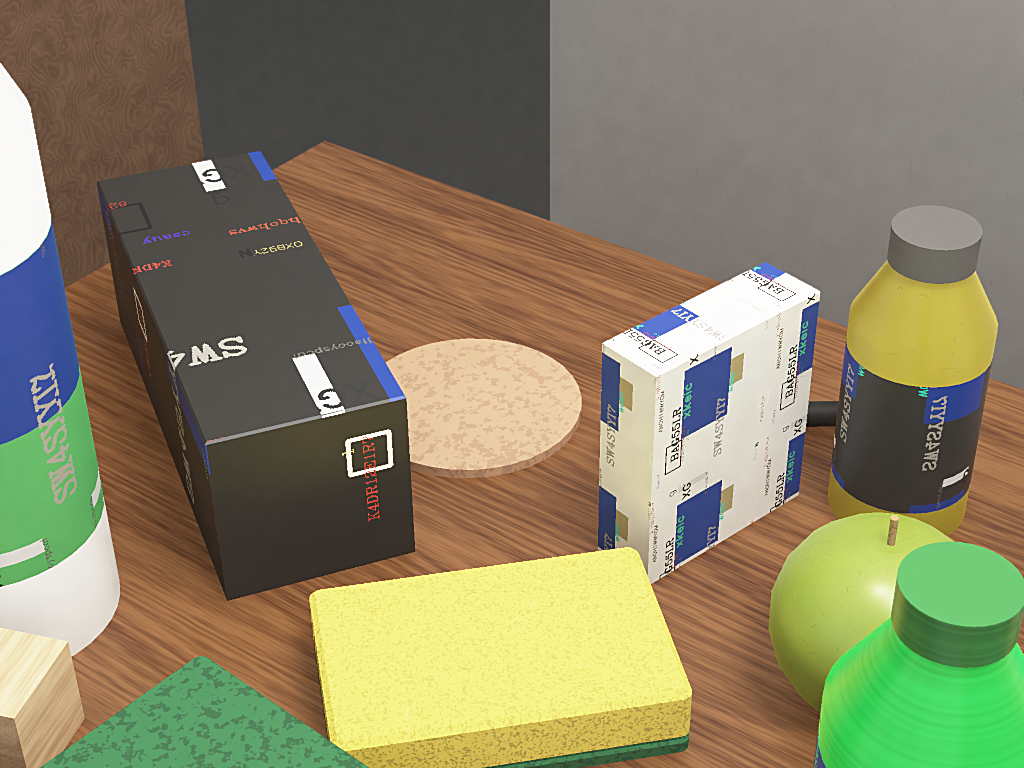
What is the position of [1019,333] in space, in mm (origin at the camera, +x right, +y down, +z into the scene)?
(279, -28, 957)

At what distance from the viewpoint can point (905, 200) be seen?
96.0cm

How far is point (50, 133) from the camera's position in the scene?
0.89 m

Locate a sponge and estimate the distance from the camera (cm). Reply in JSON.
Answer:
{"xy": [502, 666], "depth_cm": 54.6}

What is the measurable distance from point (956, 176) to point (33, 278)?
570mm

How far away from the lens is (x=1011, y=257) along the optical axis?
0.94 metres

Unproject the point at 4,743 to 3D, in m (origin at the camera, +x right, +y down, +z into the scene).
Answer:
(-0.154, 0.109, 0.528)

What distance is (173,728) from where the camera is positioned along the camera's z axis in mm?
515

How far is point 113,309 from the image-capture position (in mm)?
768

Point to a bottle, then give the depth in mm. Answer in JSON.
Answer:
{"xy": [915, 375], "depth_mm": 589}

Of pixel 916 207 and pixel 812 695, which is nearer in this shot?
pixel 812 695

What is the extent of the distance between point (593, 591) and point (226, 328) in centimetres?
16.5

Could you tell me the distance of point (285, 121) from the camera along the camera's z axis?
7.412ft

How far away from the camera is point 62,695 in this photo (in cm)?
54.8

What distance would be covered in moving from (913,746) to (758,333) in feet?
0.67

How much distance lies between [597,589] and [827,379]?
18.9cm

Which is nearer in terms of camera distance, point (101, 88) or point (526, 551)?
point (526, 551)

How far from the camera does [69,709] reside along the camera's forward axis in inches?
21.83

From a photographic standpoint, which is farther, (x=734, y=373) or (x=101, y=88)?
(x=101, y=88)
